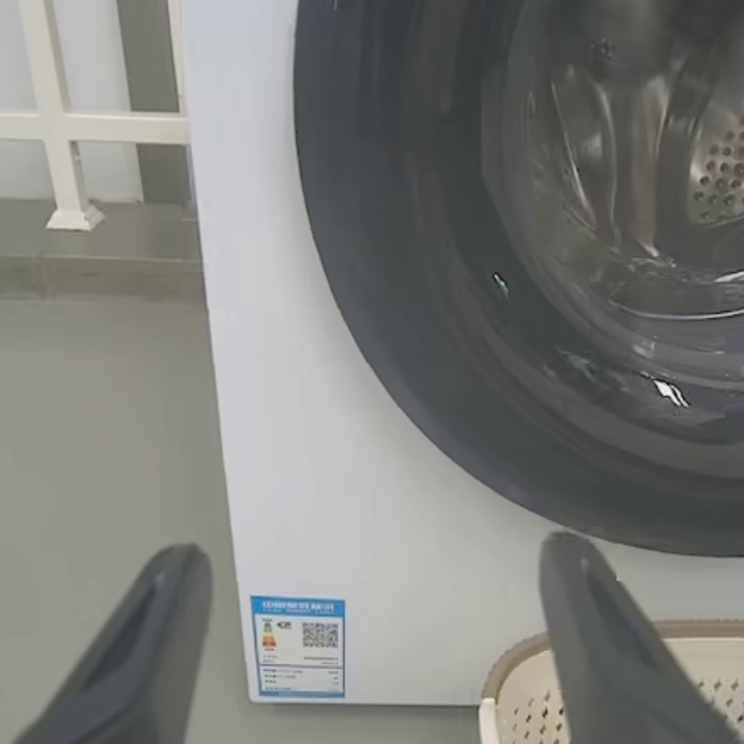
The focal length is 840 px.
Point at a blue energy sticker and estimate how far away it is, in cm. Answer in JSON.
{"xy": [298, 624], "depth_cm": 57.3}
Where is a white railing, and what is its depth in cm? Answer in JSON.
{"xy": [39, 29], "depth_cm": 105.0}
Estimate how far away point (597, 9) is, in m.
0.398
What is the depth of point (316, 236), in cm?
39.9
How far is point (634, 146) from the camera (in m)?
0.449
